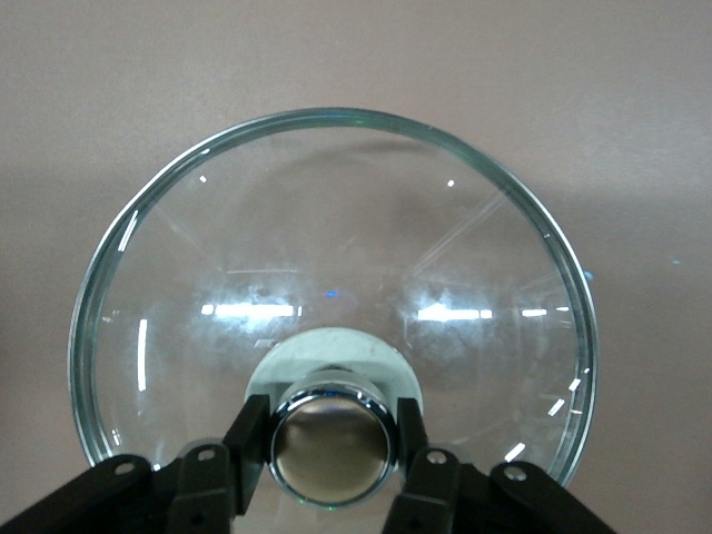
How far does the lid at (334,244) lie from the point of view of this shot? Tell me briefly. 25.8 cm from the camera.
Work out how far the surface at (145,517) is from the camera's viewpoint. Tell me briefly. The surface at (145,517) sits about 10.3 cm away.
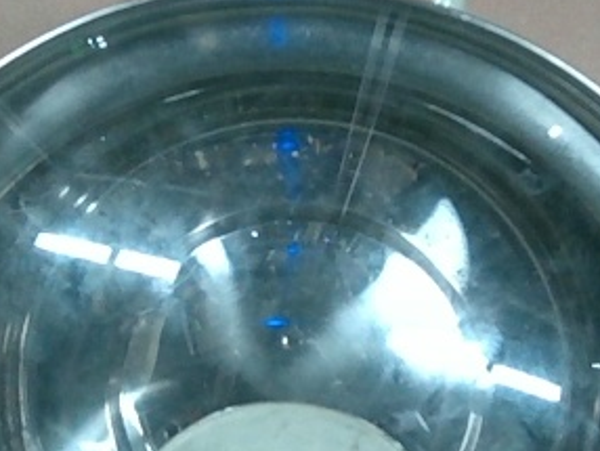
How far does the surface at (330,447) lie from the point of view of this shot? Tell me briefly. 15.9 cm from the camera.
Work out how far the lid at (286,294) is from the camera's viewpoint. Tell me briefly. The lid at (286,294) sits about 26.8 cm away.
